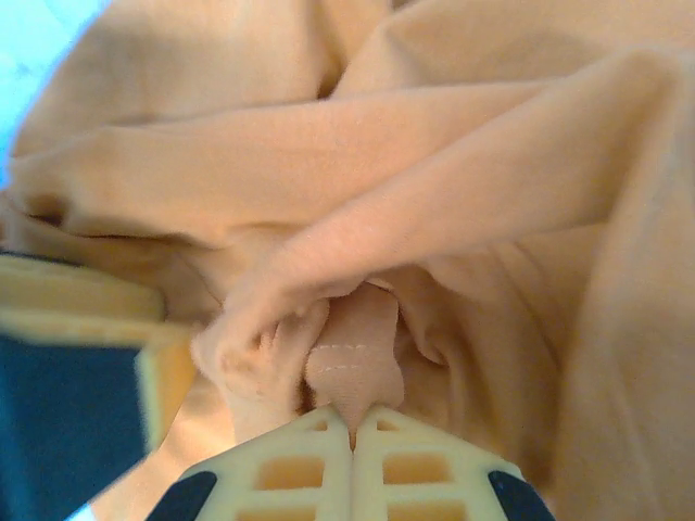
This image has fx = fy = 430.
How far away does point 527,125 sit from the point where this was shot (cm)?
It's 9.5 centimeters away.
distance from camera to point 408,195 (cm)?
Depth: 10.0 centimeters.
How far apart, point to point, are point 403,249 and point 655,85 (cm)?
It comes to 6.4 centimeters.
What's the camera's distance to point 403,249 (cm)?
That's 10.4 centimeters.
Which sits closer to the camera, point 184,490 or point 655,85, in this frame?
Point 184,490, by the look of it.
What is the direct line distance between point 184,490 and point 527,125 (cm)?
Best guess: 9.6 centimeters.
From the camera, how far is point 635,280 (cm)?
9.5 centimeters from the camera.
